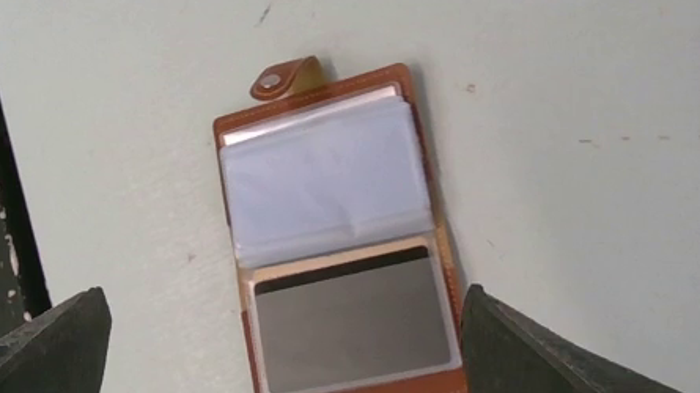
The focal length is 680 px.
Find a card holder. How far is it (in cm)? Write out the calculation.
Location: (331, 206)
Edges: (235, 252), (444, 218)
Size in pixels = √((444 − 235)² + (252 − 218)²) = 212 px
True size ≈ 10.1 cm
Depth = focal length × true size / size in pixels = 680 × 10.1 / 212 = 32.4 cm
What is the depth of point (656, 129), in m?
0.292
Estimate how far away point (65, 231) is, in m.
0.377
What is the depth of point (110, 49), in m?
0.386
